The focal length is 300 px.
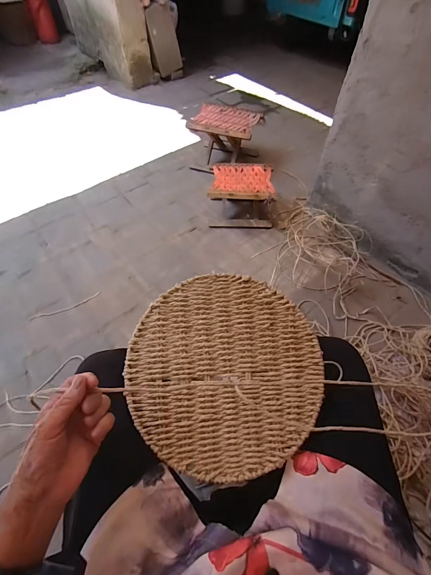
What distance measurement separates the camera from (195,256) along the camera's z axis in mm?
1260

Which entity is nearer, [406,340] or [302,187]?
[406,340]

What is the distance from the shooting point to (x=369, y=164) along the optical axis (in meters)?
1.094

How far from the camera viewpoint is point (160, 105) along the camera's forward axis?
2108 mm

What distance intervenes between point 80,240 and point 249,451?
1210 millimetres

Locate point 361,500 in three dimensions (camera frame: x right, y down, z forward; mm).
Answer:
(178, 260, 357)

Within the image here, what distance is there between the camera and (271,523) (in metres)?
0.335

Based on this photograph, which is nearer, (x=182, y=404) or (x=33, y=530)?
(x=33, y=530)

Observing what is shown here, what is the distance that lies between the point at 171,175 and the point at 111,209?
0.378 m

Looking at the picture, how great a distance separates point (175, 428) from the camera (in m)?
0.406

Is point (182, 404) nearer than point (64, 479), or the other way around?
point (64, 479)

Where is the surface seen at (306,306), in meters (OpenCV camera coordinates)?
(0.352, 0.074, 1.142)

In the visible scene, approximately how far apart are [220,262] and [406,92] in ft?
2.656

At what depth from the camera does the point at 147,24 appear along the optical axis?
2095 millimetres

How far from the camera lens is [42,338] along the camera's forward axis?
103.4 centimetres

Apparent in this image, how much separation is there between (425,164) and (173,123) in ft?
5.103

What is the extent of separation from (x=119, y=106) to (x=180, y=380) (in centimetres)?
229.0

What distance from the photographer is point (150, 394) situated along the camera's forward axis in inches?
16.46

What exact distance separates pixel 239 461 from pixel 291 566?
156 mm

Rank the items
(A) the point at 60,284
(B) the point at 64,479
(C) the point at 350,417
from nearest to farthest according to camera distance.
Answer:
1. (B) the point at 64,479
2. (C) the point at 350,417
3. (A) the point at 60,284

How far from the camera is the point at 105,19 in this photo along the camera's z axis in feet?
6.879

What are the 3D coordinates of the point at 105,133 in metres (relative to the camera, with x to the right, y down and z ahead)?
(-0.711, -0.989, 1.942)

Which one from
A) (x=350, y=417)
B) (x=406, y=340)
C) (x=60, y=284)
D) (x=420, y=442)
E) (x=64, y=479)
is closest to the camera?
(x=64, y=479)
